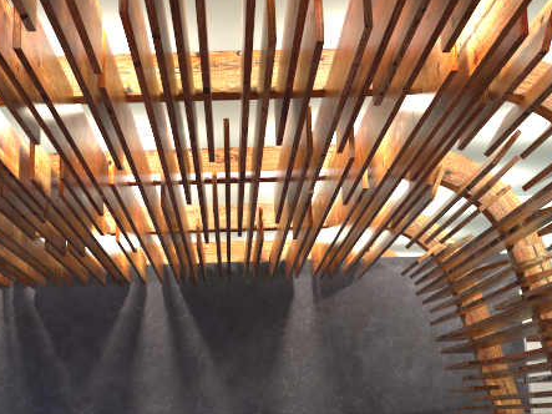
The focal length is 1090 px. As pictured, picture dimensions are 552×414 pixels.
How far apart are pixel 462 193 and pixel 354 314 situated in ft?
12.6

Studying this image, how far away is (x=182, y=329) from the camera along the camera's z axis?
9.11 m

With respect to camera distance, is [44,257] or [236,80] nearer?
[236,80]

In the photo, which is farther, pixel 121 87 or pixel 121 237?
pixel 121 237

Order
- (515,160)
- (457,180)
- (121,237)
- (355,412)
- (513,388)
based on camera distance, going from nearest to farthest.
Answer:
(515,160) < (457,180) < (121,237) < (513,388) < (355,412)

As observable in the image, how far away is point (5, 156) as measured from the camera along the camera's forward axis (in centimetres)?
467

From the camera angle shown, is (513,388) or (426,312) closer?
(513,388)

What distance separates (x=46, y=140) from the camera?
686 cm

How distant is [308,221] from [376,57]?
312 centimetres

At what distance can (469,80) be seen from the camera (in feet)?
12.1

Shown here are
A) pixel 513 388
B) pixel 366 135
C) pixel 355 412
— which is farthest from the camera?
pixel 355 412

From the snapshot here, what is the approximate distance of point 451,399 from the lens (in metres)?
9.09

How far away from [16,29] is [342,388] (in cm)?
631

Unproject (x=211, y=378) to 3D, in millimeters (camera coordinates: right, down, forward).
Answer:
(-529, 1389, 9043)

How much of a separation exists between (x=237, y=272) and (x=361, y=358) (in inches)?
49.1

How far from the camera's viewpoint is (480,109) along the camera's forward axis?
162 inches

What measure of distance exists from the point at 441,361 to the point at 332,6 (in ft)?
16.4

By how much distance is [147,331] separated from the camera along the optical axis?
9.09m

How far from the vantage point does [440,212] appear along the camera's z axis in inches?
237

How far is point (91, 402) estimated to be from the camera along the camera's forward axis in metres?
8.97

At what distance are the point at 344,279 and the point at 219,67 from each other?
16.6 ft

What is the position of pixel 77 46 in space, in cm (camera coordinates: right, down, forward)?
(-62, -50, 340)

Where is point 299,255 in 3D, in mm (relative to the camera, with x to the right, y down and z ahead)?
(166, 331, 7710)
